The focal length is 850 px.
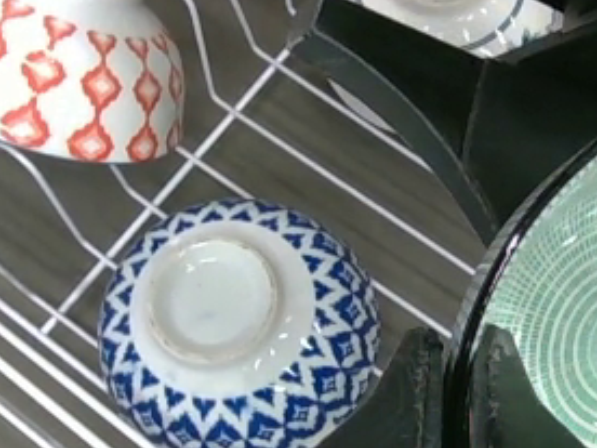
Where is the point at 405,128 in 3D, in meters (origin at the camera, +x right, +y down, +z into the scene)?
(0.025, -0.022, 0.199)

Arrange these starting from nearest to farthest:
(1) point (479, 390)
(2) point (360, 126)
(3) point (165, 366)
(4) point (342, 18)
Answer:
(1) point (479, 390) < (4) point (342, 18) < (3) point (165, 366) < (2) point (360, 126)

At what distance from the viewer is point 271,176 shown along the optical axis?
0.42 metres

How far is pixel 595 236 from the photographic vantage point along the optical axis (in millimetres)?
161

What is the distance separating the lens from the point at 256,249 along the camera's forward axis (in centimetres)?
32.8

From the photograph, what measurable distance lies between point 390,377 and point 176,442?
231 mm

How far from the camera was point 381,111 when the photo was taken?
0.657 ft

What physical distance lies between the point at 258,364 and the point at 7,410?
0.483 feet

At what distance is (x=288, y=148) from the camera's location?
1.313ft

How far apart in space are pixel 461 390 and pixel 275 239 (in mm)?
222

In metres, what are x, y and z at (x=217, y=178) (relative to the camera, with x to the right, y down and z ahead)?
(-0.037, -0.022, 0.423)

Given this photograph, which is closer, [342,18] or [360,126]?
[342,18]

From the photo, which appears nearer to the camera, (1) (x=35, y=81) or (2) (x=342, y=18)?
(2) (x=342, y=18)

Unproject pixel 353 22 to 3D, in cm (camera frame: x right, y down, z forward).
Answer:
(1.3, -4.4, 18.8)

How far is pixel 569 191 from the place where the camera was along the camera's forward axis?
136mm

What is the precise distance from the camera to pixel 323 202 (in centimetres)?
41.1

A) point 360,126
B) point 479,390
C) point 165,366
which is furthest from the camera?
point 360,126

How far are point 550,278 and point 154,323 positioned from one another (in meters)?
0.20

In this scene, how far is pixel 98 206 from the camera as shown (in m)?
0.43

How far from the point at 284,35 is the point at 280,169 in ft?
0.24

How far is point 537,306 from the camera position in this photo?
15.8cm

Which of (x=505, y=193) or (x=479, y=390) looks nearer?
(x=479, y=390)

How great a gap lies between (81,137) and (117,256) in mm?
90
